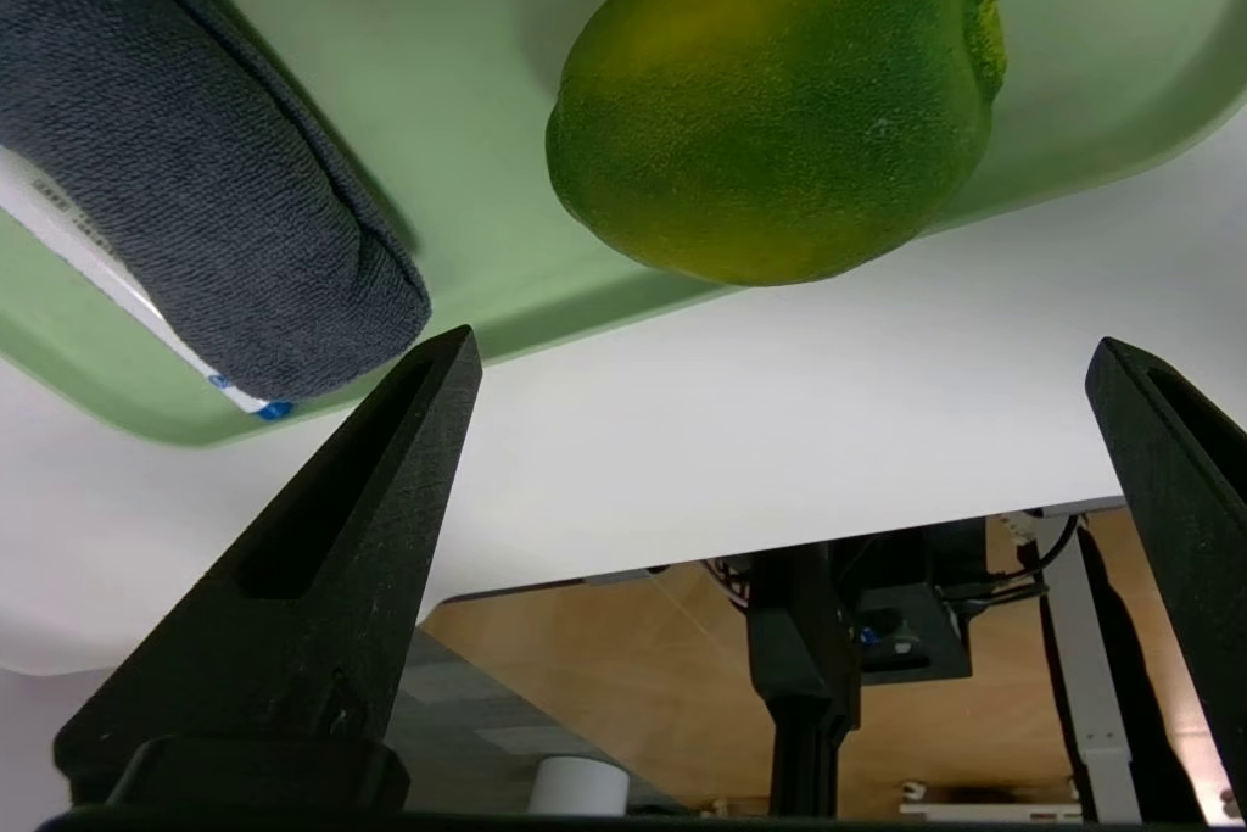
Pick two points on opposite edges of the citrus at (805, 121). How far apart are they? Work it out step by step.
True span ≈ 7.9 cm
Edge pixels: (548, 121), (991, 121)
Span in the image = 991 - 548 = 443 px
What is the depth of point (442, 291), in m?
0.24
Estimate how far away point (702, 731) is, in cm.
269.8
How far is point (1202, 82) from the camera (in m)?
0.16
